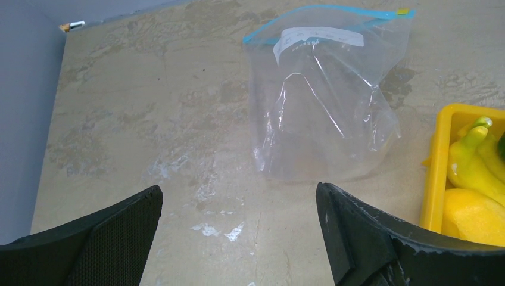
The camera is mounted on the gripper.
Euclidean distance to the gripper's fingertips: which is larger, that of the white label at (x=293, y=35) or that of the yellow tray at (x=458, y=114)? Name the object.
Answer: yellow tray
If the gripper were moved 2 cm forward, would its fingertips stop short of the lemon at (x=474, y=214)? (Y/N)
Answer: Y
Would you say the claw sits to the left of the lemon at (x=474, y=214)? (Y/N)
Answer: Y
